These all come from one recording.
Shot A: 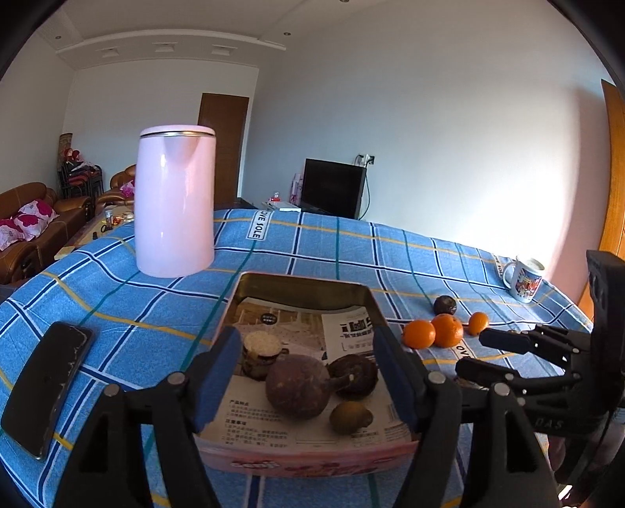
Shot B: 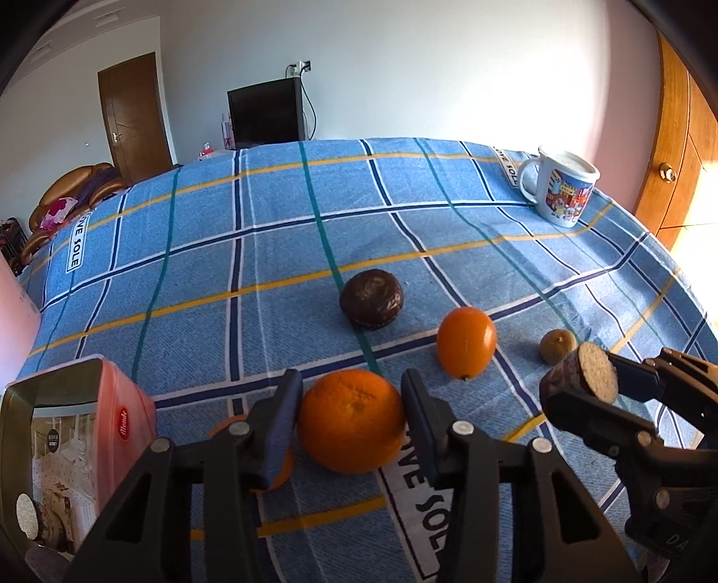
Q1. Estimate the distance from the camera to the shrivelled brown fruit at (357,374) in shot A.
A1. approximately 0.173 meters

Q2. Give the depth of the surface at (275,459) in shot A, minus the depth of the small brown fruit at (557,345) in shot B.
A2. -0.046 meters

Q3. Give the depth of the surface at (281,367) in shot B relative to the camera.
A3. approximately 0.148 meters

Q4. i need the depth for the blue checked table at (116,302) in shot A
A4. approximately 0.220 meters

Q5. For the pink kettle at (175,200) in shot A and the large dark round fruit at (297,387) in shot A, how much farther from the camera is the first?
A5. approximately 0.144 meters

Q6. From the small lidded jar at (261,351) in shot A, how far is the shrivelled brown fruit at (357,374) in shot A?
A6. approximately 0.079 meters

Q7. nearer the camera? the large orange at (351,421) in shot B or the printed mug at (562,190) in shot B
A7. the large orange

